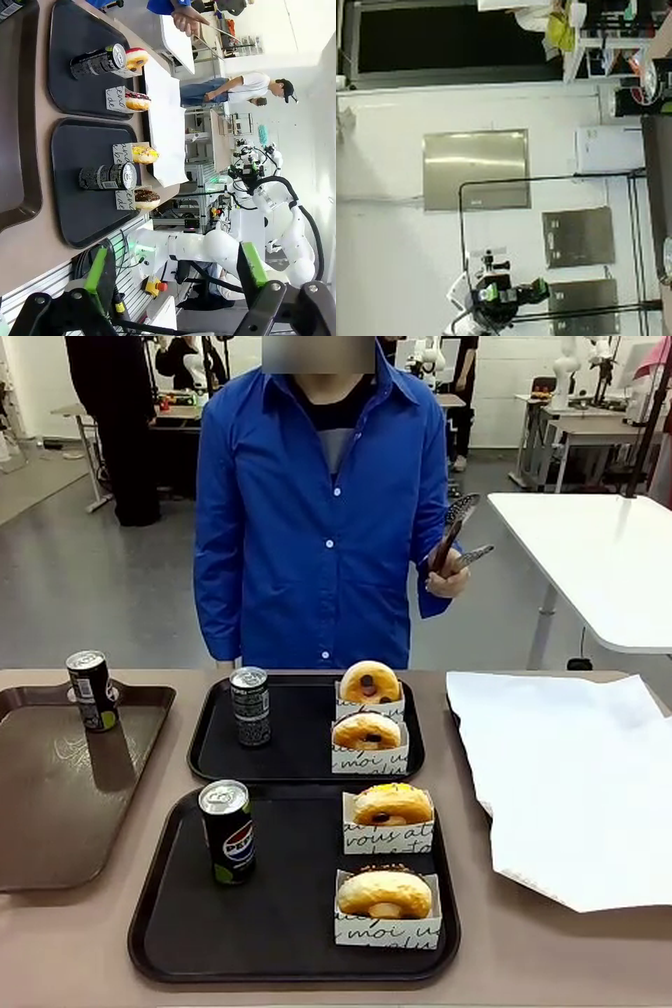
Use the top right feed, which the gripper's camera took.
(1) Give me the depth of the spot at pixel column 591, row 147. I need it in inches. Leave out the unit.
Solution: 147.2
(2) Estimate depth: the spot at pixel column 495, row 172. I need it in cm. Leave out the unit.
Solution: 385.8
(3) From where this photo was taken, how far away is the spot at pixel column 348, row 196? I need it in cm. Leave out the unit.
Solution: 383.3
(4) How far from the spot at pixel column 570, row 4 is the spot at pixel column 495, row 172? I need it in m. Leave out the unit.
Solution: 1.451
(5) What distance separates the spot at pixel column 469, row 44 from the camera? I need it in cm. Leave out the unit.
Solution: 398.0
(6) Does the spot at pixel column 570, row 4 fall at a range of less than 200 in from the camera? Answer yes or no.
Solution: Yes.
